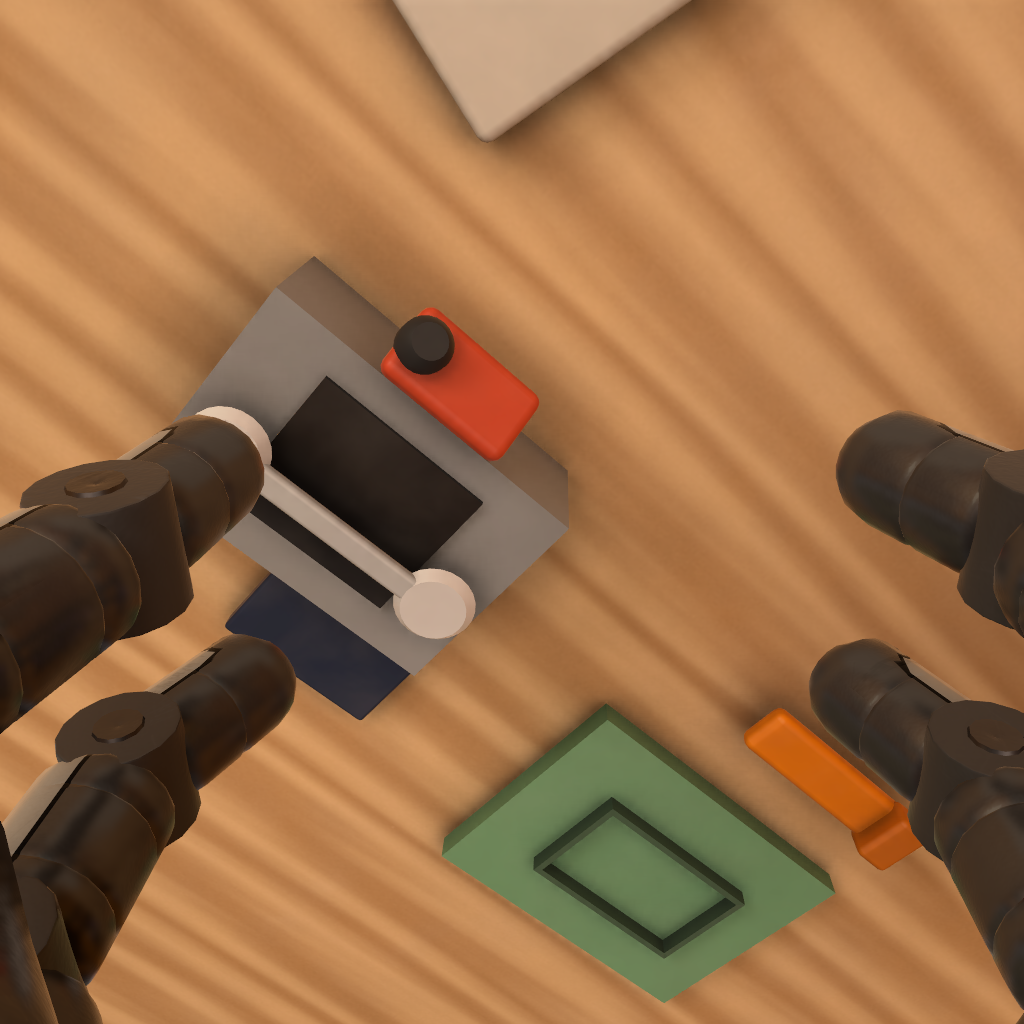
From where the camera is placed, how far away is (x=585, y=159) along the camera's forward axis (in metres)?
0.325

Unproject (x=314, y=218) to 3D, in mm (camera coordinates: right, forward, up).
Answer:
(-73, 338, 109)

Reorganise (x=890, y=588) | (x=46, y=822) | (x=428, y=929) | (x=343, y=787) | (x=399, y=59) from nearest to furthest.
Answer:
(x=46, y=822), (x=399, y=59), (x=890, y=588), (x=343, y=787), (x=428, y=929)

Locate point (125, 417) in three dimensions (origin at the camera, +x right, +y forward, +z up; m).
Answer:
(-0.160, 0.378, 0.039)

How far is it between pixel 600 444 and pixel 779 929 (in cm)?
30.1

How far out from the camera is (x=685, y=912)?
1.548ft

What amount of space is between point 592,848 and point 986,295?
306 millimetres

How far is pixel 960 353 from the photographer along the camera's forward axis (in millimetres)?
350

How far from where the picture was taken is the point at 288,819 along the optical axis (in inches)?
18.68

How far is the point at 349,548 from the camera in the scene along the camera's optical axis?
0.316 metres

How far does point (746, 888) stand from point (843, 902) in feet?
0.205

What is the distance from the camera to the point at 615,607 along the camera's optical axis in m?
0.408

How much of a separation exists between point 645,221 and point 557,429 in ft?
0.286

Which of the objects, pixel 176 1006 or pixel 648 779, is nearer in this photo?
pixel 648 779

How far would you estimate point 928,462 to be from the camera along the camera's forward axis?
111mm

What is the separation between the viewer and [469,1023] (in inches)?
21.31

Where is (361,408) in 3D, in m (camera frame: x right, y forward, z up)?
(-0.051, 0.311, 0.035)

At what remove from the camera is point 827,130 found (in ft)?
1.041

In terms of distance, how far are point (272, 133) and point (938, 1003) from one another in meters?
0.559

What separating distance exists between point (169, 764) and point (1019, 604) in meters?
0.105

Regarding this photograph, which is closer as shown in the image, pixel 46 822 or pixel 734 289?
pixel 46 822

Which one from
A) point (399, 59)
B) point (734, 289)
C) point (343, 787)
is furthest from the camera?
point (343, 787)
